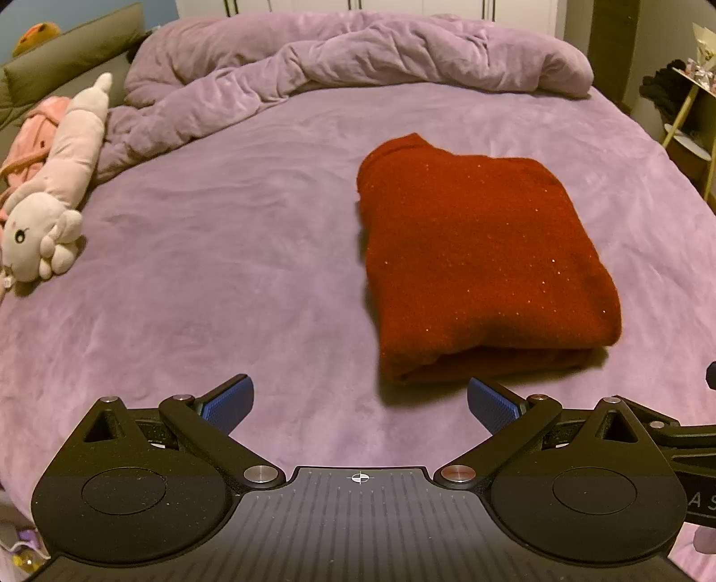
1. Give the depth of point [515, 166] relative to the camera.
33.5 centimetres
2. In this photo, does point [478, 392] lie less than 7 centimetres from the point the shot was taken from? Yes or no?
no
3. What's the as-the-crow-flies distance from the rumpled purple duvet seen at [358, 57] to the dark red knitted garment seen at [483, 259]?
74.8 centimetres
